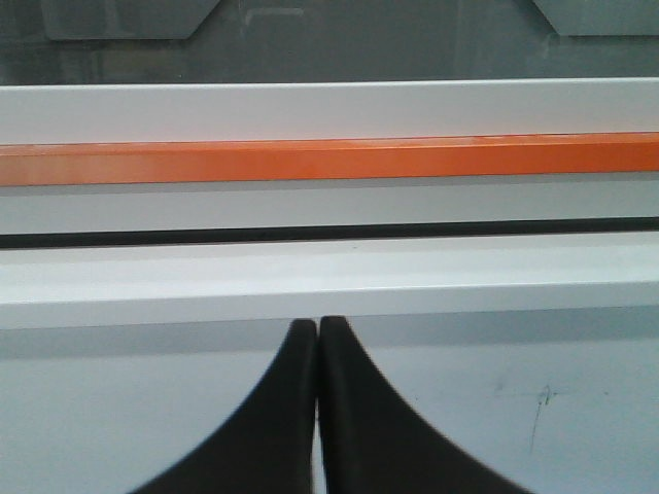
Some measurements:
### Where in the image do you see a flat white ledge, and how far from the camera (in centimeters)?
(331, 278), 32 cm

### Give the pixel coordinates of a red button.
Not in the image

